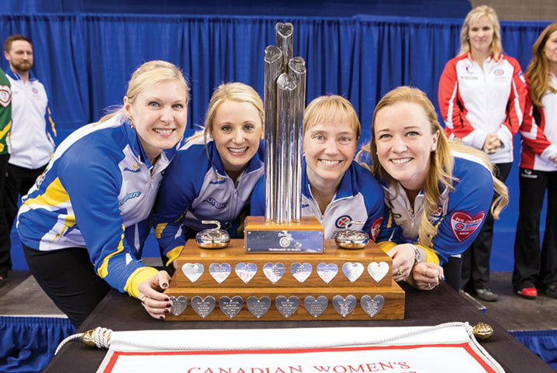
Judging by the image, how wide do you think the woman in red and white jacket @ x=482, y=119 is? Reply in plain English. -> Somewhere near 1.3 feet.
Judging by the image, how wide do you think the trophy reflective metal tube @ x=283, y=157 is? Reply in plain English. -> Somewhere near 0.3 feet.
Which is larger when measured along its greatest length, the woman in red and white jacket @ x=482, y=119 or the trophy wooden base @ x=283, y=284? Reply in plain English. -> That's the woman in red and white jacket.
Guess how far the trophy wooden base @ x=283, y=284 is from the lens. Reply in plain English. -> It's roughly 6.5 feet from the lens.
